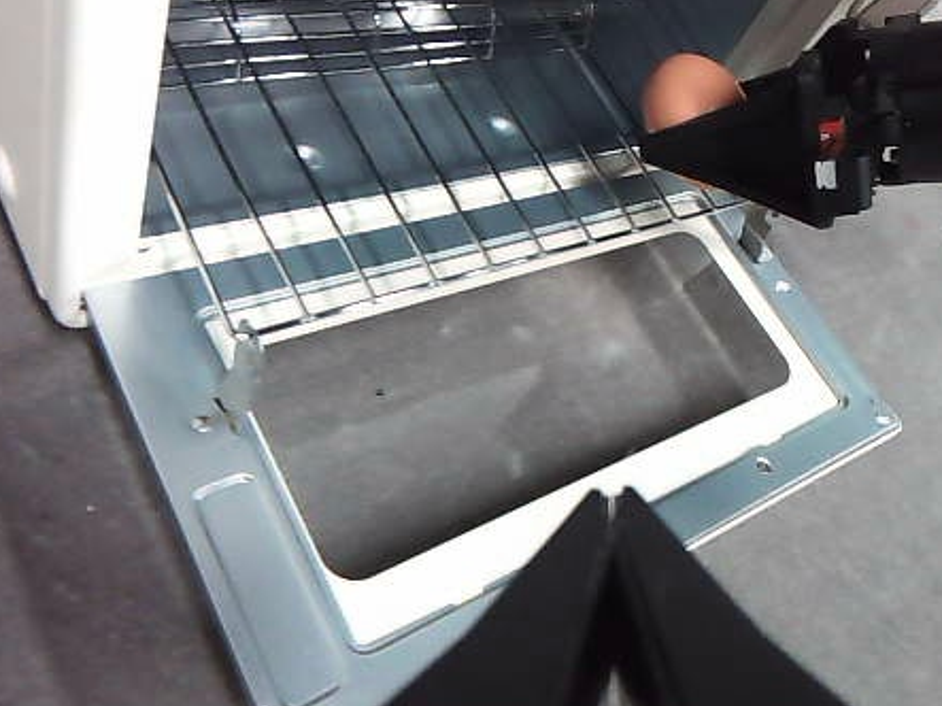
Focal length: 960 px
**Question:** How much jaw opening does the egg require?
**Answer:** 0.038 meters

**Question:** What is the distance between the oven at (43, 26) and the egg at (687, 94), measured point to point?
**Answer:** 0.237 meters

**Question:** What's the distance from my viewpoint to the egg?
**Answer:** 0.398 meters

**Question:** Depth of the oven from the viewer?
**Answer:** 0.231 meters

